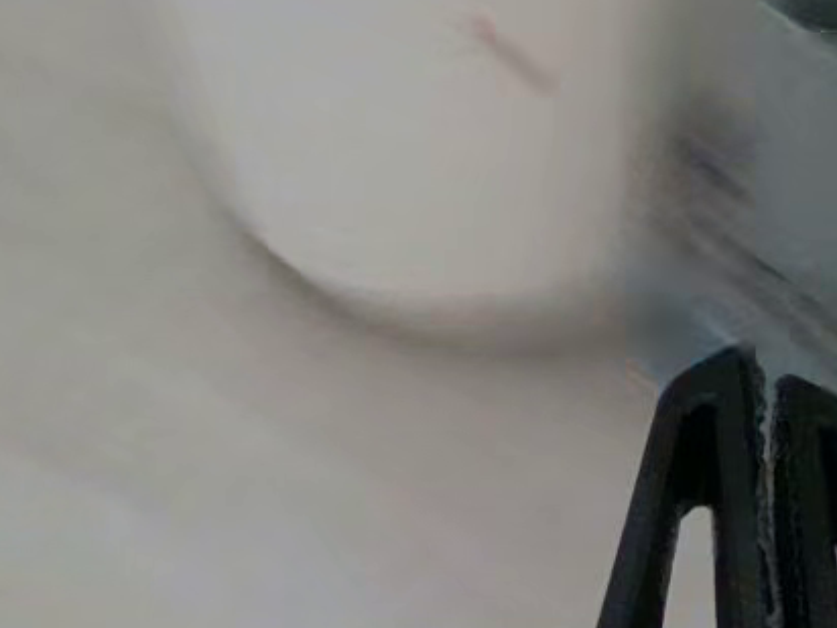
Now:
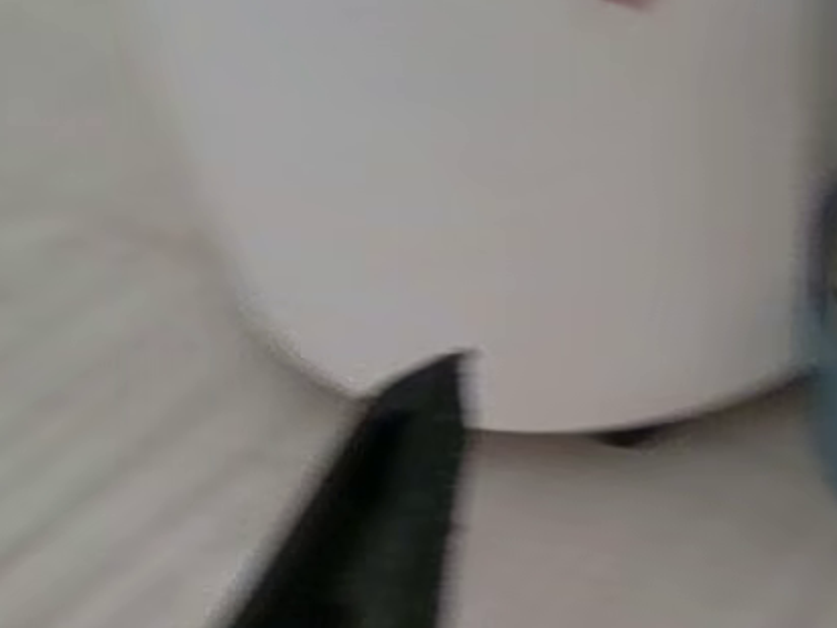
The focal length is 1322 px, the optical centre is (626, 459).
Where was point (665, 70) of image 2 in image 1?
[527, 95]
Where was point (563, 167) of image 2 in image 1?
[455, 151]
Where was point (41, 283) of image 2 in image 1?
[42, 155]
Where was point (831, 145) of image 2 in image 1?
[653, 127]
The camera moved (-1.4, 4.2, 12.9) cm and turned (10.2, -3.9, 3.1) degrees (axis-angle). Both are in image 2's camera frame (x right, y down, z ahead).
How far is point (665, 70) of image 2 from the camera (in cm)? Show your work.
In image 1: (527, 95)
Lens distortion: small
Without the rotation = (527, 95) rotated by (-10.2, 3.9, -3.1) degrees = (606, 343)
Disparity in y = 343 - 70 = 273 px
Pixels from centre = 343 - 459 = -116 px
Depth = (focal length · move down - pixels from centre · move ahead) / disparity = (1322 · 4.2 - (-116) · 12.9) / 273 = (5552.4 - (-1496.4)) / 273 = 7048.8 / 273 = 25.8 cm
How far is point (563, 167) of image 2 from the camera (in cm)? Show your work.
In image 1: (455, 151)
Lens distortion: small
Without the rotation = (455, 151) rotated by (-10.2, 3.9, -3.1) degrees = (539, 400)
Disparity in y = 400 - 167 = 233 px
Pixels from centre = 400 - 459 = -59 px
Depth = (focal length · move down - pixels from centre · move ahead) / disparity = (1322 · 4.2 - (-59) · 12.9) / 233 = (5552.4 - (-761.1)) / 233 = 6313.5 / 233 = 27.1 cm
